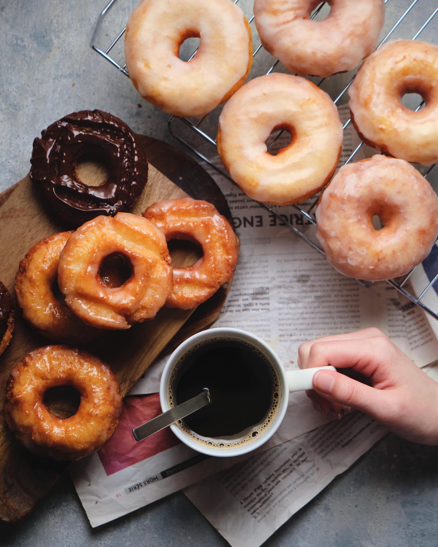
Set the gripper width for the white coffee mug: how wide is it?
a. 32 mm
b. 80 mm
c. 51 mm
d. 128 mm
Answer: b
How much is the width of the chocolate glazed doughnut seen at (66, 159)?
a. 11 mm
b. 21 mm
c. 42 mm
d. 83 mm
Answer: d
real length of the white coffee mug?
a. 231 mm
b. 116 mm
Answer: b
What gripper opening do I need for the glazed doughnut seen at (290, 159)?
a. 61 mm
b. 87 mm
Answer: b
